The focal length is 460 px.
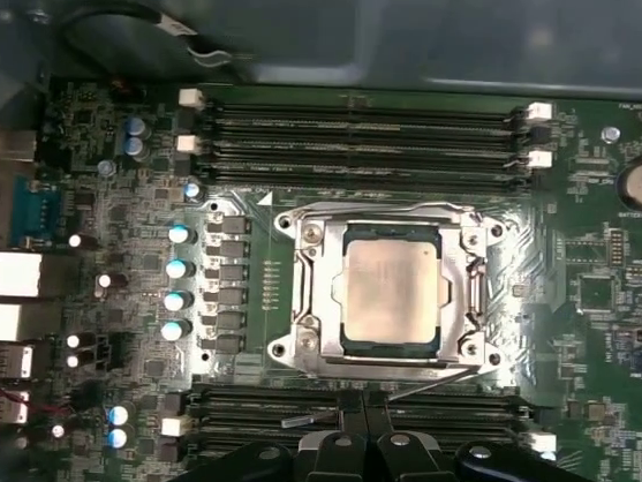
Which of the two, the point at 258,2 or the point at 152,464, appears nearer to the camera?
the point at 258,2

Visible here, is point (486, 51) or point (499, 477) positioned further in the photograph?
point (486, 51)

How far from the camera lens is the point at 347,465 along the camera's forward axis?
100 mm

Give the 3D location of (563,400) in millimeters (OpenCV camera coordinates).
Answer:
(105, 70, 196)

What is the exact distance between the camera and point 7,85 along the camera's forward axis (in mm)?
157

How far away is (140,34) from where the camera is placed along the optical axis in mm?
172

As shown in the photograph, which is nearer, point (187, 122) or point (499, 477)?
point (499, 477)

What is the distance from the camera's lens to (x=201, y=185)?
0.201 m

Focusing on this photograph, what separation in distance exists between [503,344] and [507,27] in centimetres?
12.7

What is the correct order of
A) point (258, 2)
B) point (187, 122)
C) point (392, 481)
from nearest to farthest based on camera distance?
point (392, 481) < point (258, 2) < point (187, 122)

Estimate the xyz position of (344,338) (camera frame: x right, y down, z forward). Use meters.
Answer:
(0.010, 0.041, 0.195)

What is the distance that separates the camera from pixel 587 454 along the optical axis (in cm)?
19.4

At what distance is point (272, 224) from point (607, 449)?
0.576 ft

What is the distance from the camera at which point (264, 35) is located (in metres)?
0.173

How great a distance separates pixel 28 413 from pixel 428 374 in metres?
0.164

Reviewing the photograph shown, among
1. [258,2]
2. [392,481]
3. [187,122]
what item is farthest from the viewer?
[187,122]

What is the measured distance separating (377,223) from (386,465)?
0.370 ft

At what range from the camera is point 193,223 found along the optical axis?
20.4cm

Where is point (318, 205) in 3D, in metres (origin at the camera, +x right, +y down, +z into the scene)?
(-0.001, -0.016, 0.202)

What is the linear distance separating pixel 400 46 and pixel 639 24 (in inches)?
3.16

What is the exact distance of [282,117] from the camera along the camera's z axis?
0.668 ft

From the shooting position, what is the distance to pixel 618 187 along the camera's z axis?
0.200 metres

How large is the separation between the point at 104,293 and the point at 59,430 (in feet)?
0.188
